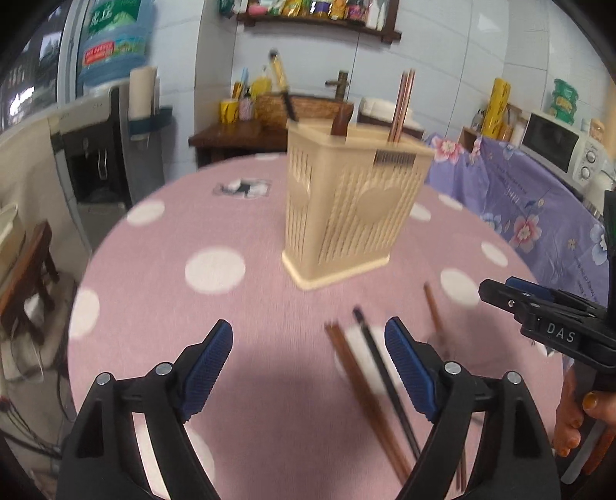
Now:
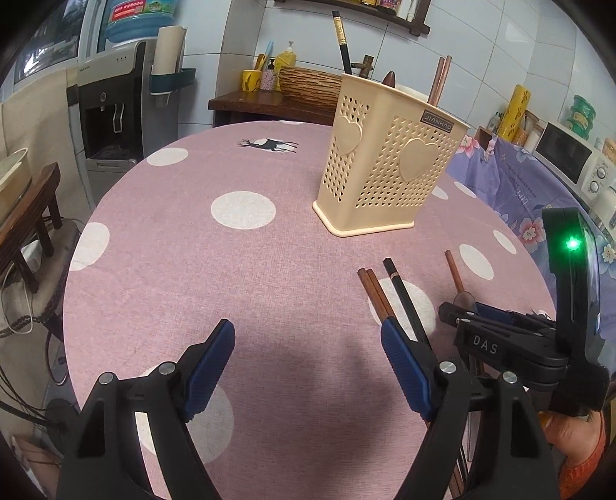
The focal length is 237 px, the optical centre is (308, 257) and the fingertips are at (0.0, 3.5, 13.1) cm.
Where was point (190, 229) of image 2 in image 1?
[168, 295]
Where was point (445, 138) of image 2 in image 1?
[407, 175]
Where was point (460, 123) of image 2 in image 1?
[424, 152]
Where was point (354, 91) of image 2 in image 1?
[301, 145]
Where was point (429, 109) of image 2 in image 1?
[382, 148]
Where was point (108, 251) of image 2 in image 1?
[100, 320]
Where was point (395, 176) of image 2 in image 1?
[355, 223]
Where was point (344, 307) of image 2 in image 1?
[310, 364]
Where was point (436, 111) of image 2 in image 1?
[392, 148]
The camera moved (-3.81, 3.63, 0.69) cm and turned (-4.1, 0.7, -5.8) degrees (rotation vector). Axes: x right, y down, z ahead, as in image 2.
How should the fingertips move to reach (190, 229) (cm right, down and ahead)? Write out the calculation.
Match in image 1: (168, 295)
Lens distortion: too large to triangulate
Estimated depth: about 20.6 cm
Right of the camera: about -11.3 cm
Down from the camera: about -2.7 cm
From the fingertips = (right, down, depth) - fingertips = (-11.3, -2.7, 20.6) - (0.0, 3.5, 13.1) = (-11.3, -6.2, 7.5) cm
Between the fingers? no
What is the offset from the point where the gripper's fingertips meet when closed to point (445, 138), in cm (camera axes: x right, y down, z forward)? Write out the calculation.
Match in image 1: (407, 175)
Lens distortion: too large to triangulate
Estimated depth: about 18.7 cm
Right of the camera: about 13.8 cm
Down from the camera: about -12.1 cm
From the fingertips = (right, down, depth) - fingertips = (13.8, -12.1, 18.7) - (0.0, 3.5, 13.1) = (13.8, -15.6, 5.6) cm
Between the fingers? no
